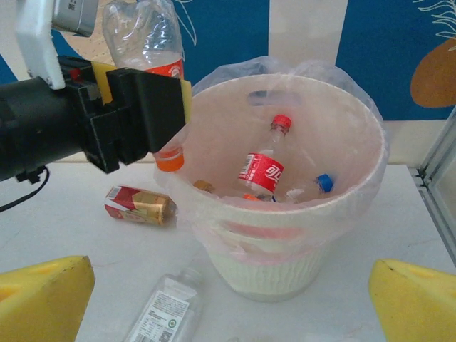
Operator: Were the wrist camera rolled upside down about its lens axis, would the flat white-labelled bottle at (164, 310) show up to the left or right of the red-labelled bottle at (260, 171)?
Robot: right
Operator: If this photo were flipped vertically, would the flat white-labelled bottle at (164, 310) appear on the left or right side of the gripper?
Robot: left
